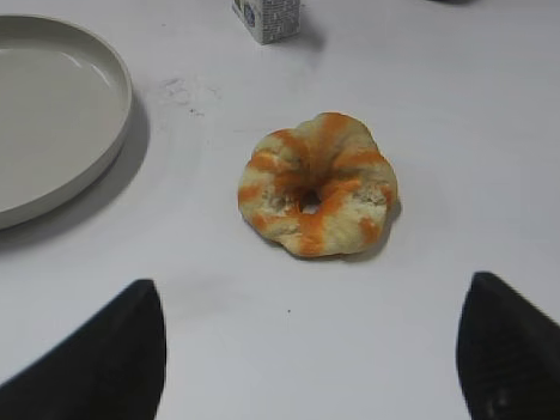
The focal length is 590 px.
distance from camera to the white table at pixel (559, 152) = 46.2 centimeters
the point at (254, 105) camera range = 51.0 centimeters
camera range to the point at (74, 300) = 38.9 centimeters
